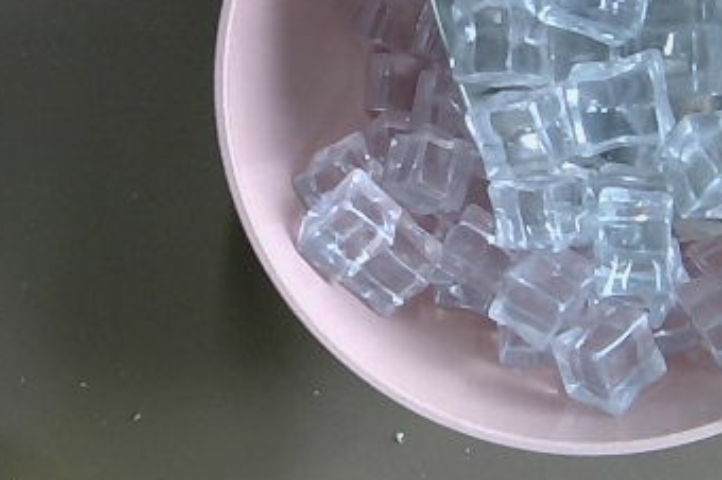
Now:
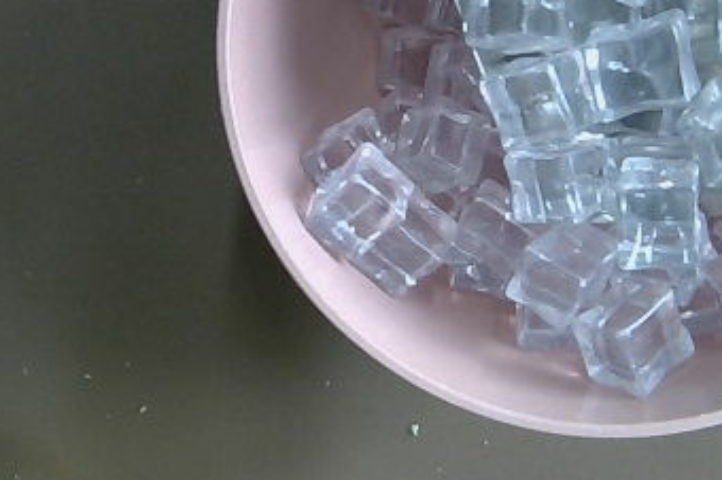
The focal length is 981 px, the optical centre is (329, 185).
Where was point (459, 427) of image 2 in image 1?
[443, 436]
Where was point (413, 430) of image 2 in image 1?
[397, 438]
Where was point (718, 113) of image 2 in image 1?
[691, 147]
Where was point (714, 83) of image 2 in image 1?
[687, 119]
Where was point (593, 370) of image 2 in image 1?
[570, 388]
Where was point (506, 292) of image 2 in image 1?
[488, 312]
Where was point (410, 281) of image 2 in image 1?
[397, 300]
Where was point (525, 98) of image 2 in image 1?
[508, 130]
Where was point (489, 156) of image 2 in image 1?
[474, 181]
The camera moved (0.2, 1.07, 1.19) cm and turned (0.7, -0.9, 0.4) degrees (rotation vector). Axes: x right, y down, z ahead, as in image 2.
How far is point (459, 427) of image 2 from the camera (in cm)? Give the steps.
Match in image 1: (443, 436)
Lens distortion: small
Without the rotation = (443, 436) rotated by (-0.7, 0.9, -0.4) degrees = (461, 448)
Shift in y = 448 - 427 = 21 px
Pixels from centre = 448 - 185 = 263 px
Depth = (focal length · move down - pixels from centre · move ahead) / shift = (981 · 1.07 - 263 · 1.19) / 21 = (1049.67 - 312.97) / 21 = 736.7 / 21 = 35.1 cm
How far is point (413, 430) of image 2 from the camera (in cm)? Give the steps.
Match in image 1: (397, 438)
Lens distortion: small
Without the rotation = (397, 438) rotated by (-0.7, 0.9, -0.4) degrees = (415, 451)
Shift in y = 451 - 430 = 21 px
Pixels from centre = 451 - 185 = 266 px
Depth = (focal length · move down - pixels from centre · move ahead) / shift = (981 · 1.07 - 266 · 1.19) / 21 = (1049.67 - 316.54) / 21 = 733.13 / 21 = 34.9 cm
